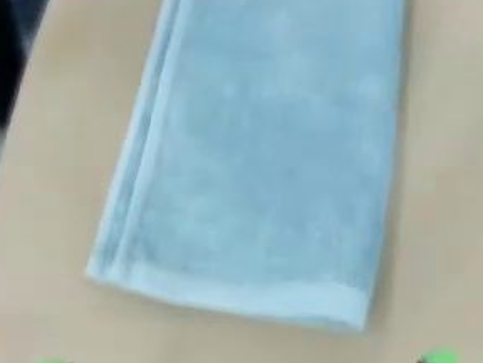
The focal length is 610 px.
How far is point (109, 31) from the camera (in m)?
0.433
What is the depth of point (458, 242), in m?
0.361
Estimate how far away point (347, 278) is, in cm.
35.6
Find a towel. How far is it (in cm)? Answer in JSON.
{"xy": [275, 86], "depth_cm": 40.1}
